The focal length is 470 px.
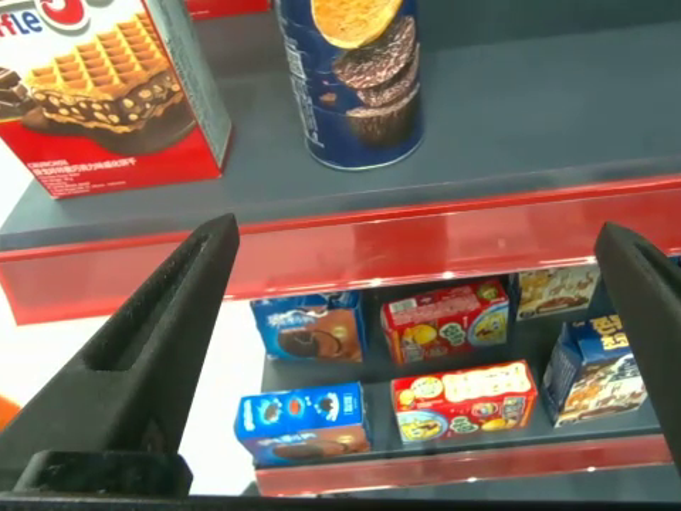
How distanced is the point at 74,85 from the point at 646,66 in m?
0.30

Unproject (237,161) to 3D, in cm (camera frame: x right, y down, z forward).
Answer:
(-5.4, -5.0, 25.1)

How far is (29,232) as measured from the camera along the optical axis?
24.1 cm

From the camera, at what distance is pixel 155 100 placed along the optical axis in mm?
215

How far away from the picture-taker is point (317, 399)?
47.0 centimetres

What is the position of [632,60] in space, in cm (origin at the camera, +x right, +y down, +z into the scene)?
(17.1, -11.5, 25.8)

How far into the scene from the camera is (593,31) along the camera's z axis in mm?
284

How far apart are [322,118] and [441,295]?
1.128 feet

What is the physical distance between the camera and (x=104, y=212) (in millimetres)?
241

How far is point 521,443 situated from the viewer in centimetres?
47.7

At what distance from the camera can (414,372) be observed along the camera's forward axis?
55.0 centimetres

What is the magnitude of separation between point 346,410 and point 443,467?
0.14 meters

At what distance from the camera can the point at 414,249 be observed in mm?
219

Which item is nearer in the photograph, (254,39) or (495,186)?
(495,186)

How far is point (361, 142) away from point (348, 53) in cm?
4.2

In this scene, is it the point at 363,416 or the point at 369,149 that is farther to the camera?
the point at 363,416

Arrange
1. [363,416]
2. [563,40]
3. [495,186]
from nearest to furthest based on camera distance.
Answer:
[495,186]
[563,40]
[363,416]

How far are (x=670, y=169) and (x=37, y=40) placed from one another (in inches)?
11.03

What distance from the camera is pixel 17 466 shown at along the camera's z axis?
0.07 meters

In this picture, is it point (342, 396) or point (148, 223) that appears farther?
point (342, 396)

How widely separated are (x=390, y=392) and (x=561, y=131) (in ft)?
1.24

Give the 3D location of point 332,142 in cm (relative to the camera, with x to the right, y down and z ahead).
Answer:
(-0.3, -5.4, 22.3)

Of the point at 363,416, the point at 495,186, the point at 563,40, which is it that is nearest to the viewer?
the point at 495,186
